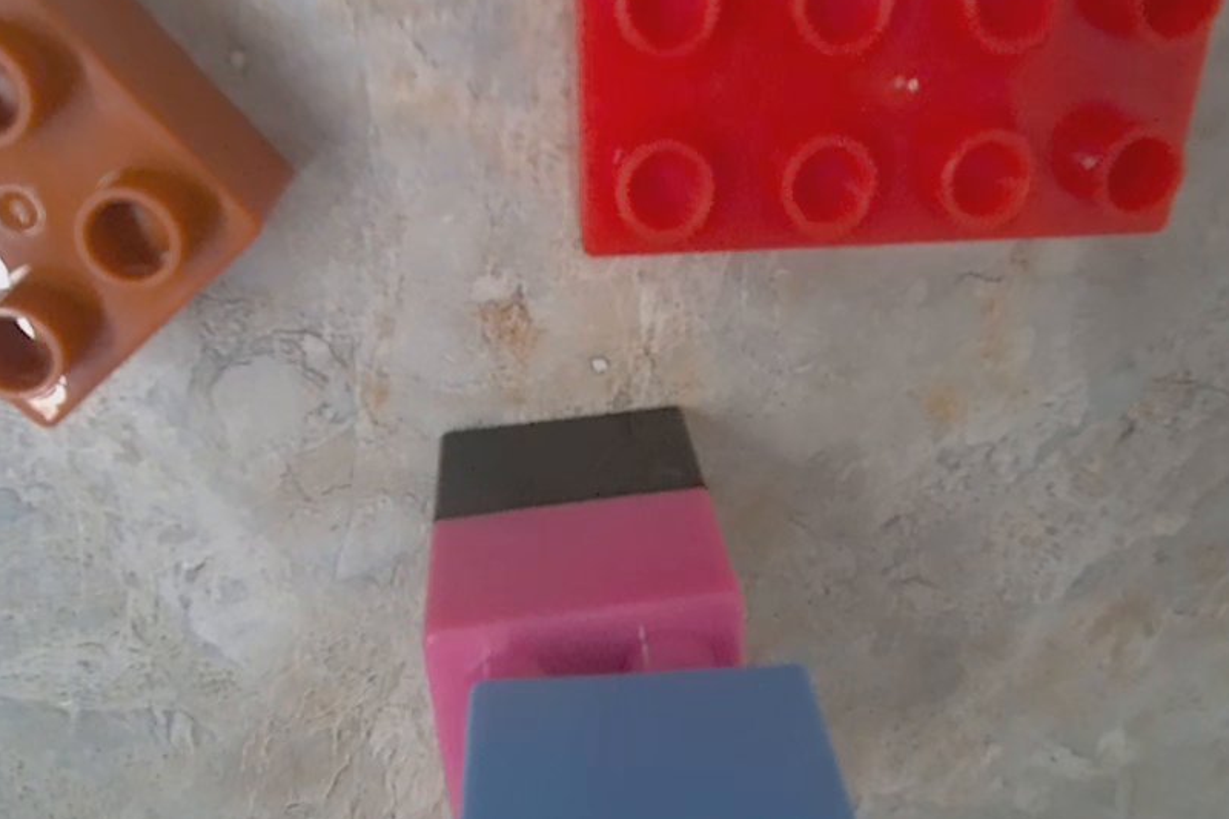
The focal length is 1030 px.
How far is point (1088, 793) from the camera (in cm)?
17.8
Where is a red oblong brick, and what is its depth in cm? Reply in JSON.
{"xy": [902, 76], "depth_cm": 10.4}
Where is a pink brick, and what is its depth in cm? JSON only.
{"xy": [583, 572], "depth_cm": 10.9}
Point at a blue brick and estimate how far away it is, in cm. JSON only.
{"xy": [653, 778], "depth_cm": 8.6}
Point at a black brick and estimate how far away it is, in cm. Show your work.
Location: (567, 461)
Opposite edges: (436, 477), (692, 444)
Apparent size = √((692 - 436)² + (477 - 444)²) = 258 px
True size ≈ 3.1 cm
Distance = focal length · true size / apparent size = 1030 · 3.1 / 258 = 12.4 cm
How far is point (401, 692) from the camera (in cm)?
15.0
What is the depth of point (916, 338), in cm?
13.8
